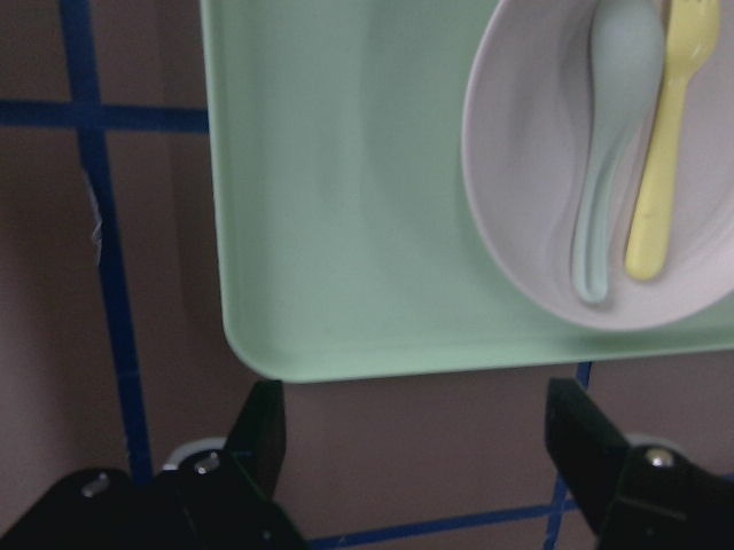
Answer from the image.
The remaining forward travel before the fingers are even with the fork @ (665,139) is 10.6cm.
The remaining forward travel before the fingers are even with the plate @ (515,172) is 8.4cm.
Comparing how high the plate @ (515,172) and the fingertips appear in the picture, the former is higher.
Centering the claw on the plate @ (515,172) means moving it 4.5cm right and 6.6cm up.
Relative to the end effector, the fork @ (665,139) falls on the right.
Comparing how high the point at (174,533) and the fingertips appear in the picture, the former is lower.
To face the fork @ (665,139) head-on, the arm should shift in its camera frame up.
